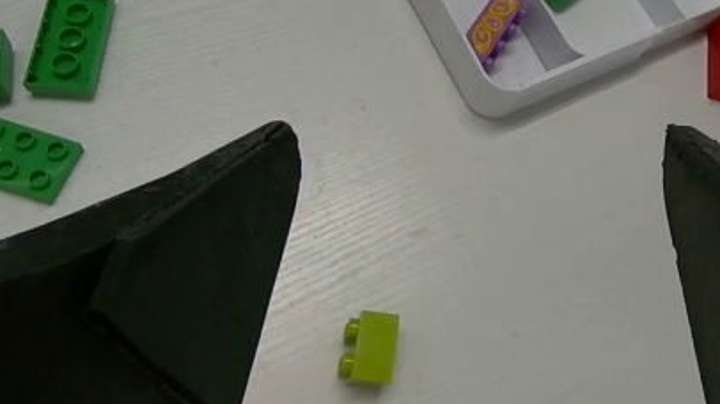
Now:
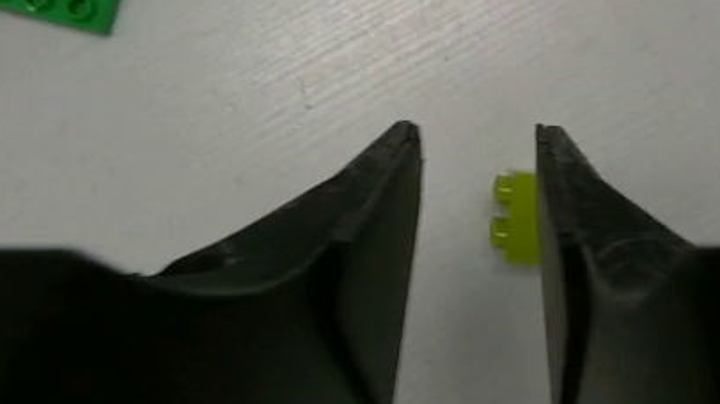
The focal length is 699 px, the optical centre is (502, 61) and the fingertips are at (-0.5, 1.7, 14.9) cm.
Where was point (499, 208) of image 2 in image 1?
[347, 347]
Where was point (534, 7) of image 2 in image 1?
[382, 204]
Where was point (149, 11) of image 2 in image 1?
[88, 188]
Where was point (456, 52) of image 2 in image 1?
[323, 232]
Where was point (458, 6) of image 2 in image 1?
[328, 199]
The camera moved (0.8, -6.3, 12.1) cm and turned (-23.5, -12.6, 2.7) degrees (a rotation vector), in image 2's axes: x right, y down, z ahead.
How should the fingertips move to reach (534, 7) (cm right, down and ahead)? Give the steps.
Same point in image 1: (382, 204)
Lens distortion: small
Corrected for the turn = (382, 204) rotated by (23.5, 12.6, -2.7) degrees = (539, -86)
Disparity in y = -86 − 7 = -93 px
Pixels from centre = -86 − 61 = -147 px
Depth = (focal length × move down − pixels from centre × move ahead) ÷ disparity = (699 × (-6.3) − (-147) × 12.1) ÷ (-93) = (-4403.7 − (-1778.7)) ÷ (-93) = -2625 ÷ (-93) = 28.2 cm
Right of the camera = (x − centre x) × depth ÷ focal length = (534 − 502) × 28.2 ÷ 699 = 1.3 cm
Down from the camera = (y − centre y) × depth ÷ focal length = (7 − 61) × 28.2 ÷ 699 = -2.2 cm
From the fingertips = (right, down, depth) − fingertips = (1.3, -2.2, 28.2) − (-0.5, 1.7, 14.9) = (1.8, -3.9, 13.3) cm
If I closed now, would that point be between the fingertips? no
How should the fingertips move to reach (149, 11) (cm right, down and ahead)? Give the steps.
Same point in image 1: (88, 188)
Lens distortion: small
Corrected for the turn = (88, 188) rotated by (23.5, 12.6, -2.7) degrees = (273, -88)
Disparity in x = 273 − 149 = 124 px
Pixels from centre = 273 − 502 = -229 px
Depth = (focal length × move right − pixels from centre × move ahead) ÷ disparity = (699 × 0.8 − (-229) × 12.1) ÷ 124 = (559.2 − (-2770.9)) ÷ 124 = 3330.1 ÷ 124 = 26.9 cm
Right of the camera = (x − centre x) × depth ÷ focal length = (149 − 502) × 26.9 ÷ 699 = -13.6 cm
Down from the camera = (y − centre y) × depth ÷ focal length = (11 − 61) × 26.9 ÷ 699 = -1.9 cm
From the fingertips = (right, down, depth) − fingertips = (-13.6, -1.9, 26.9) − (-0.5, 1.7, 14.9) = (-13.1, -3.6, 12.0) cm
If I closed now, would that point be between the fingertips? no
